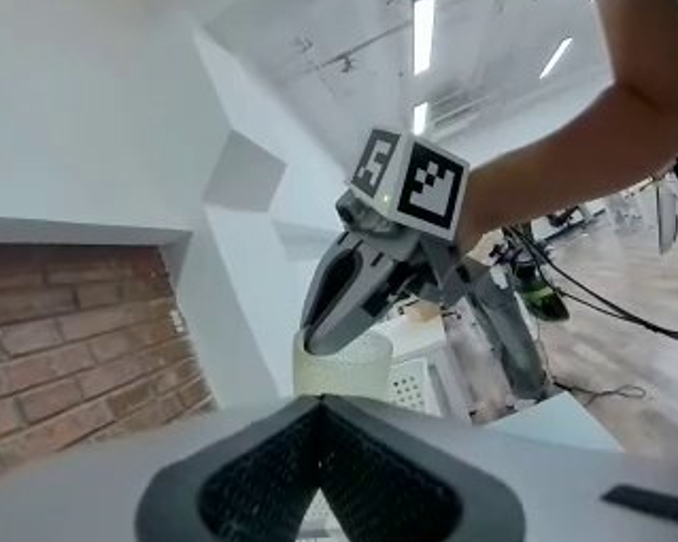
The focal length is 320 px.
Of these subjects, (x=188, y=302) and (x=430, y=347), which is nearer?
(x=188, y=302)

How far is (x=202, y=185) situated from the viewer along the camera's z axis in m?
0.763

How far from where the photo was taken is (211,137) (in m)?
0.743

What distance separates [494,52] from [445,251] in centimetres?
479.7

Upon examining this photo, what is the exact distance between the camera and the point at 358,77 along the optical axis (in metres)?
3.080

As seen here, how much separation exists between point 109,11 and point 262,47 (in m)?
1.800

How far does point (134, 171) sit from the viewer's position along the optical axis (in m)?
0.643

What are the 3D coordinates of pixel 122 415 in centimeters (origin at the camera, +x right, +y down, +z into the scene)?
(-42.3, 29.5, 53.6)

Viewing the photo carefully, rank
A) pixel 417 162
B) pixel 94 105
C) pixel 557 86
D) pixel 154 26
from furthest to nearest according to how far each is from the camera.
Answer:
pixel 557 86 → pixel 154 26 → pixel 94 105 → pixel 417 162

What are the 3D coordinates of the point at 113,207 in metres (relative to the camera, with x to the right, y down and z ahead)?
(-0.455, -0.124, 0.555)

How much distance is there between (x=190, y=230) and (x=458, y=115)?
5.239 m

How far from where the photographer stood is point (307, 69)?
2648mm

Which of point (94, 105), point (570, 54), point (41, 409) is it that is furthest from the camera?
point (570, 54)

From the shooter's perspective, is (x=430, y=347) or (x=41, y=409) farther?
(x=430, y=347)

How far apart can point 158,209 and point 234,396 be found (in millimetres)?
515

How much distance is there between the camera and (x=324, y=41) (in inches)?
94.57

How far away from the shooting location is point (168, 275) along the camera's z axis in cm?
81.2

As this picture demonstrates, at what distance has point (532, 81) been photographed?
14.479 feet

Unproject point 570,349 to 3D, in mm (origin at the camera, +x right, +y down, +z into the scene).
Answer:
(1628, 574, 2000)

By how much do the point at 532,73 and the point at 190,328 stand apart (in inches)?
231.47

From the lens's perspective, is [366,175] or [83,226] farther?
[83,226]

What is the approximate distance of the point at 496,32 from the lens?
3.137 m

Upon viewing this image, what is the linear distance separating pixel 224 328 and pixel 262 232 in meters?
0.382
